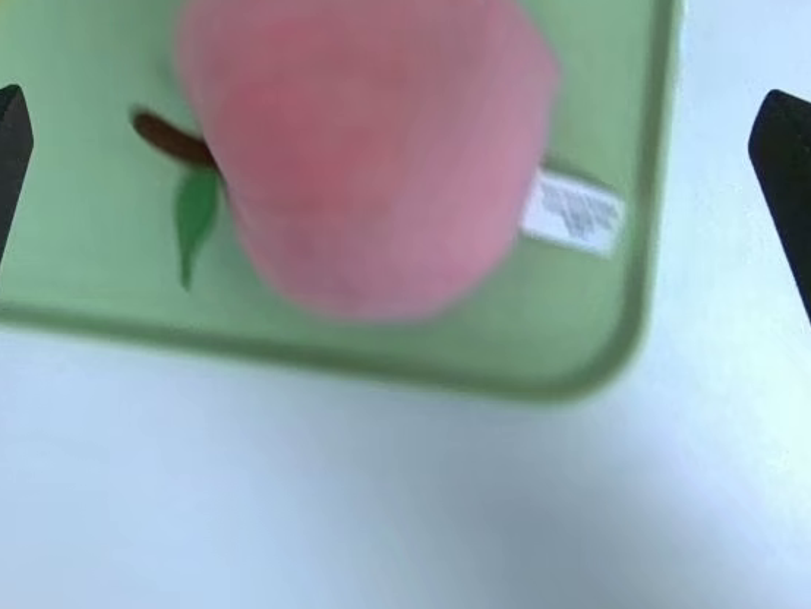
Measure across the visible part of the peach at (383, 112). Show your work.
True size ≈ 10.9 cm
Endpoints: (220, 171), (552, 52)
Size in pixels = √((552 − 220)² + (171 − 52)²) = 353 px
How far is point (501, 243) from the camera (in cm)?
28.4
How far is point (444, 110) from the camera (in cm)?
26.4
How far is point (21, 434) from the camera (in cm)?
37.0
